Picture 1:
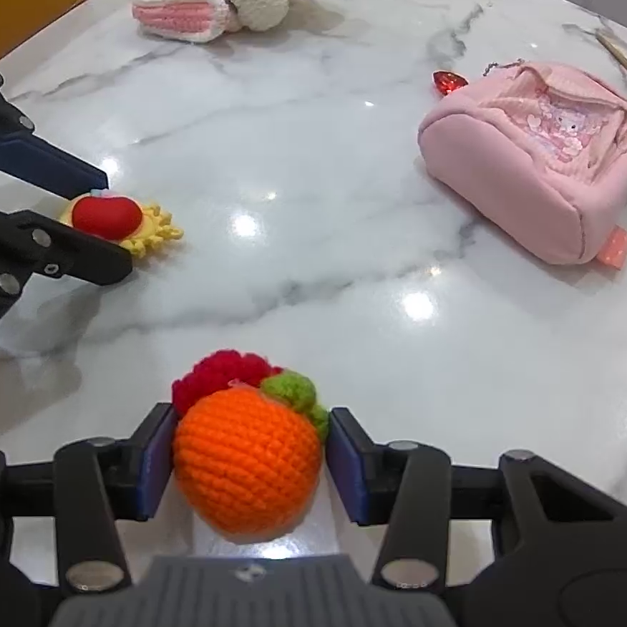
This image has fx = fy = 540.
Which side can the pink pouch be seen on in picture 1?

right

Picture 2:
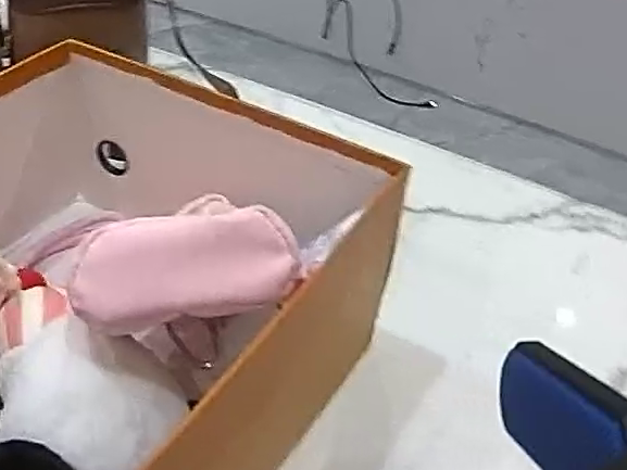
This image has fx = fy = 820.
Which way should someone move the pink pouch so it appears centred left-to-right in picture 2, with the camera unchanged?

right

